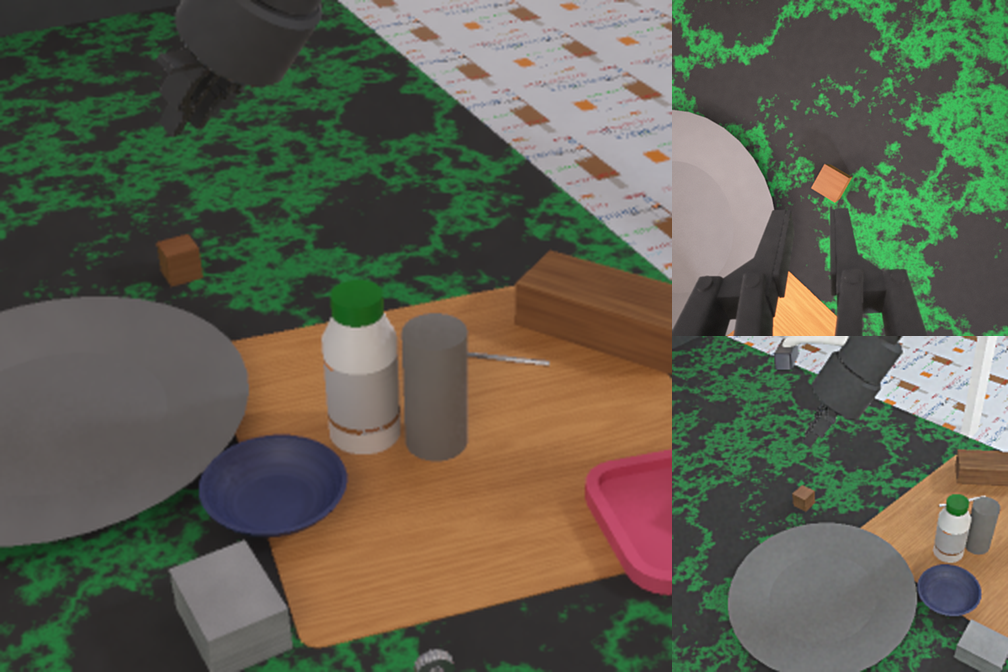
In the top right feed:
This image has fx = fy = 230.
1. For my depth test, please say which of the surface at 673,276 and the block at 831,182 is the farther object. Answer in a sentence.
The more distant is the surface at 673,276.
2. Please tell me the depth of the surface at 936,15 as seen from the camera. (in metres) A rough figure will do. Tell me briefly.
Depth: 0.21 m.
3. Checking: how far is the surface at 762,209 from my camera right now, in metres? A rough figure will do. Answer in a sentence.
I'd say 0.23 m.
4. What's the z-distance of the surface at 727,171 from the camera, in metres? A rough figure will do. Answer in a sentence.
I'd estimate 0.24 m.
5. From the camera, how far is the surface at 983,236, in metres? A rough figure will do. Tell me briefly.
Depth: 0.21 m.
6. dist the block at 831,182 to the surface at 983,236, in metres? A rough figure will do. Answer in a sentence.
That's roughly 0.14 m.
